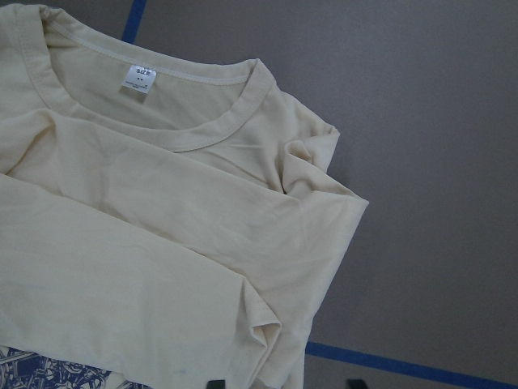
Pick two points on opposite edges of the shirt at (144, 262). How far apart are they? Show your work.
True span ≈ 24.3 cm
Endpoints: (116, 373), (195, 62)
Span in pixels = √((195 - 116)² + (373 - 62)²) = 321 px
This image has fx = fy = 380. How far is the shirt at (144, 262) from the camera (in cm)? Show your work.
Distance = focal length · true span / span in pixels = 380 · 24.3 / 321 = 28.8 cm
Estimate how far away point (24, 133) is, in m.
0.281
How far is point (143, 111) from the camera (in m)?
0.298
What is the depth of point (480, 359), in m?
0.311
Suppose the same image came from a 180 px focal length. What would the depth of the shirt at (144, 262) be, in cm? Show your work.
Distance = focal length · true span / span in pixels = 180 · 24.3 / 321 = 13.6 cm
